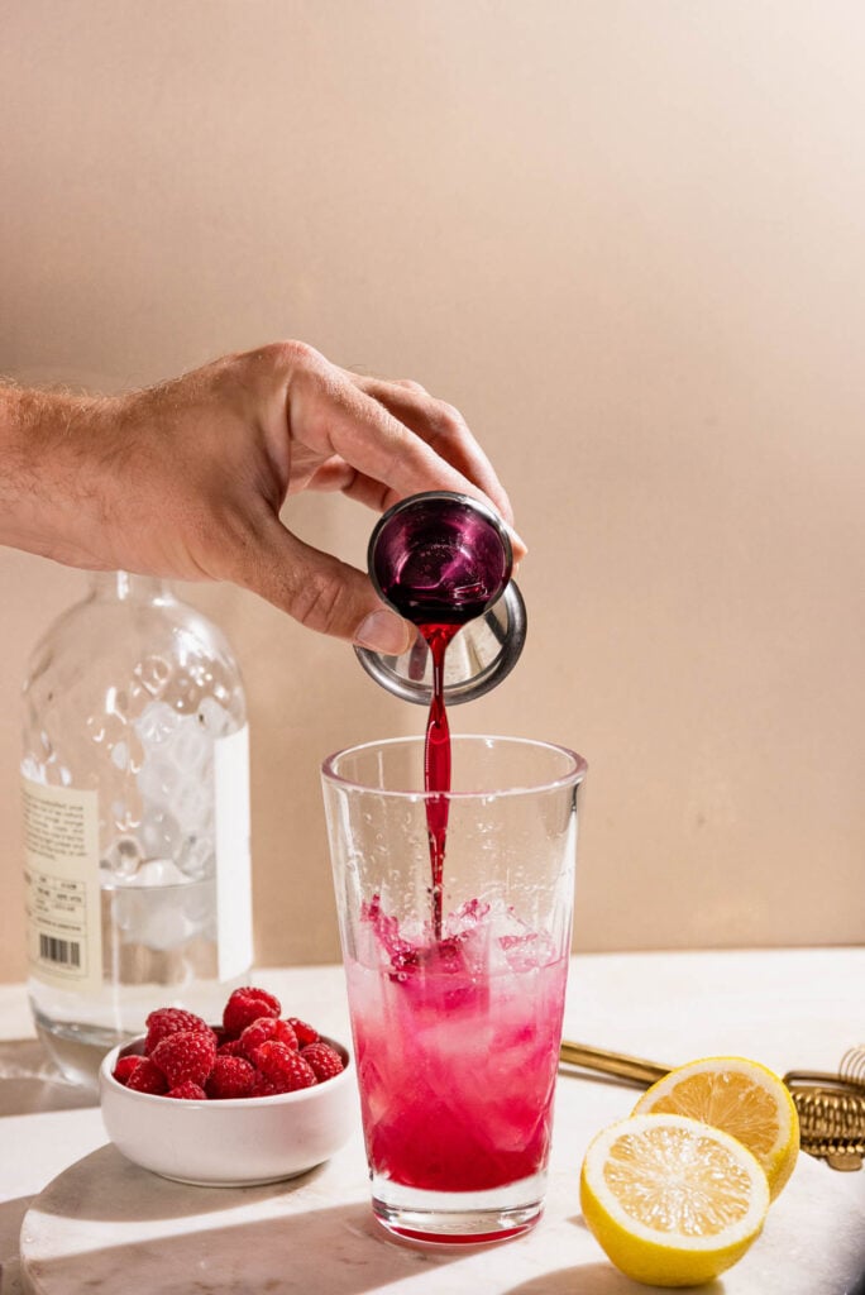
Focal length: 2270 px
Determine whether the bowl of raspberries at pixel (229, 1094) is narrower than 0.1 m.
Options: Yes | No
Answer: Yes
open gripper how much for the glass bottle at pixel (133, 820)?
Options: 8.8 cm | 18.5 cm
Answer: 8.8 cm
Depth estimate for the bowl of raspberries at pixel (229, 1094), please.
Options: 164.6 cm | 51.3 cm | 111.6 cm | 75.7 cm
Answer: 75.7 cm
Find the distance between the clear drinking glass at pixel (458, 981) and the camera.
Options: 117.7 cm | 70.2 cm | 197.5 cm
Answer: 70.2 cm
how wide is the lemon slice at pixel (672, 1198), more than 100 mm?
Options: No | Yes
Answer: No
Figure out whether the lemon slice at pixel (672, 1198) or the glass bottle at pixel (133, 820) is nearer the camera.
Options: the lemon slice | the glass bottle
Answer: the lemon slice
